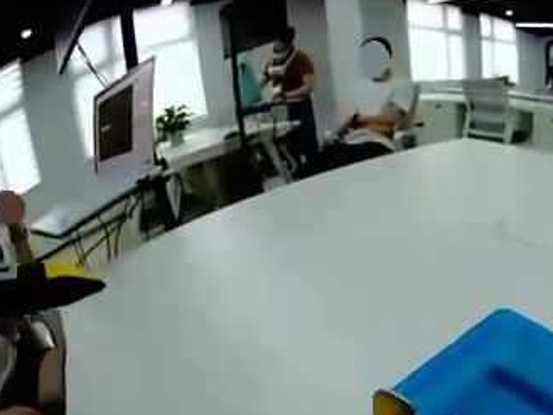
Question: Compute the depth of the surface at 220,169 in camera coordinates.
1) 0.70 m
2) 1.37 m
3) 5.25 m
4) 2.68 m
Answer: 4

Question: In terms of distance from the camera, does the surface at 462,275 exceed the surface at 456,129?
1) Yes
2) No
Answer: 2

Question: How much distance lies between the surface at 456,129 and the surface at 220,169, point to point?
1) 1.10 m
2) 3.31 m
3) 1.91 m
Answer: 3

Question: Under 2 m from the camera, the surface at 511,27?
1) No
2) Yes
Answer: 1

